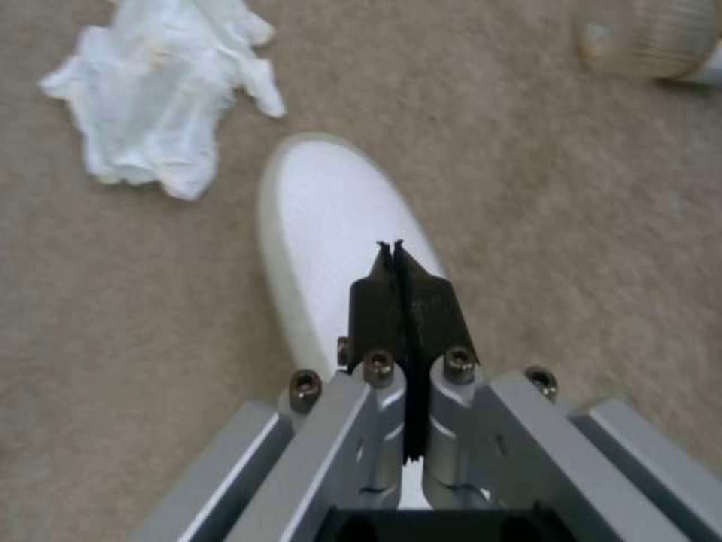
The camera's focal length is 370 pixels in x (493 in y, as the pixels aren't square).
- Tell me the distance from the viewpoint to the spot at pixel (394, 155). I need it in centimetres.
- 24.4 centimetres from the camera.
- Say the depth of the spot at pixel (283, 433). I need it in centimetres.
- It's roughly 7.9 centimetres from the lens.
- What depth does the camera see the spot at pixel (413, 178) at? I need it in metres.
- Its depth is about 0.244 metres.
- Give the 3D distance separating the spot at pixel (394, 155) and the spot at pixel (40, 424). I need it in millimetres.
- Around 217 millimetres, point to point.
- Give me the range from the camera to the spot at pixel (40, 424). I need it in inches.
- Depth: 6.7 inches.
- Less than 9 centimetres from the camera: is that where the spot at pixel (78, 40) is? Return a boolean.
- False
